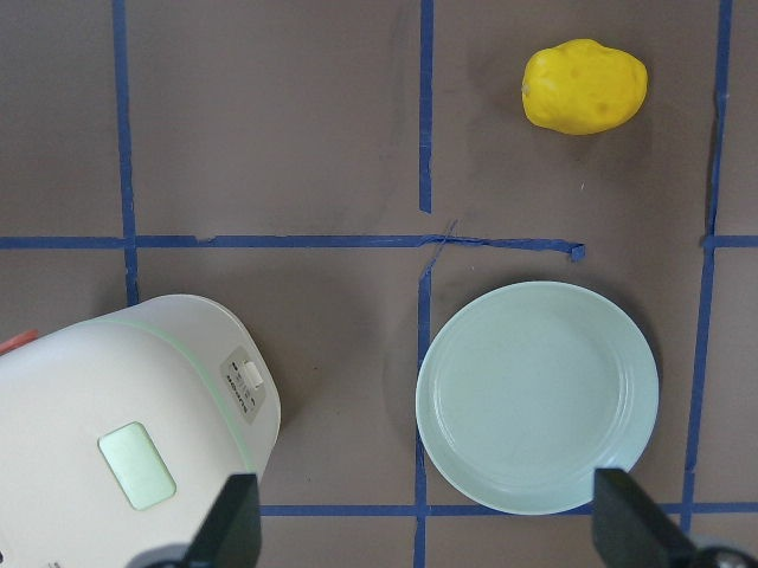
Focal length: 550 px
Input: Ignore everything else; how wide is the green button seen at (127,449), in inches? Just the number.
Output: 1.0
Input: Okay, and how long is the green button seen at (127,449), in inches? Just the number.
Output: 1.7
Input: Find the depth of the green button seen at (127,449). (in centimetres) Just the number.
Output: 28.3
